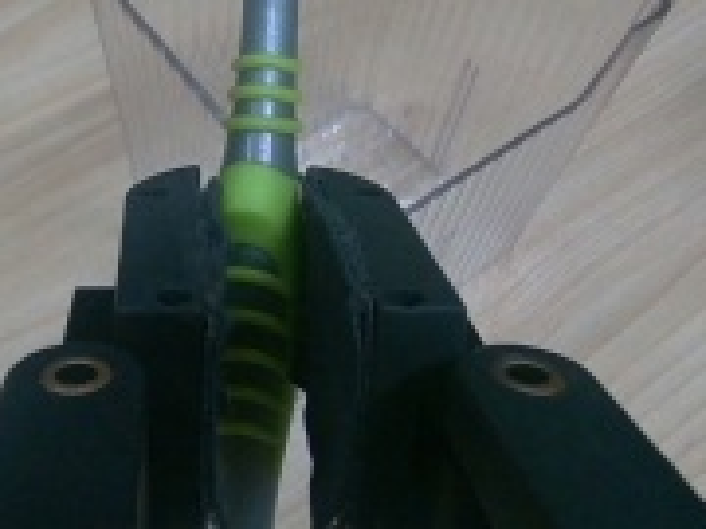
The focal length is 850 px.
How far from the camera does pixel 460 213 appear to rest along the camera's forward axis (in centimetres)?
22.4

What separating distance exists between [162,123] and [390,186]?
4.67 inches

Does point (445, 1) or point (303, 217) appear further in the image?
point (445, 1)

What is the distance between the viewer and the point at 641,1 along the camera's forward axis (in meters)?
0.219

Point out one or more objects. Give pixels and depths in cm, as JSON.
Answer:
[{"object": "toothbrush", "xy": [264, 99], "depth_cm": 10.8}]

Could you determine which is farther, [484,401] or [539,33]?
[539,33]

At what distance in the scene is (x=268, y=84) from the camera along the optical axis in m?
0.109

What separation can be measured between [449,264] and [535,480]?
0.192 metres

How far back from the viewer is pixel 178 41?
230mm

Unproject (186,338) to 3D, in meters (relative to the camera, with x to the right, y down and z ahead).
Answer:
(-0.015, 0.007, 0.078)

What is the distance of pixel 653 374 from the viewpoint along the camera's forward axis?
11.12 inches

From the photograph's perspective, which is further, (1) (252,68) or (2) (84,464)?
(1) (252,68)

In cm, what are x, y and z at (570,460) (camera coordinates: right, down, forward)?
(1.5, 1.4, 6.8)

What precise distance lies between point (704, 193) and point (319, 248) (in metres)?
0.258

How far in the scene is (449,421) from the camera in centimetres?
8.0

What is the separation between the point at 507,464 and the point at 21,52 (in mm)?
304

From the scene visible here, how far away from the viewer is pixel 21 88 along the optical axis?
30.8cm

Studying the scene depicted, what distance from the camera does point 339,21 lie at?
0.283m
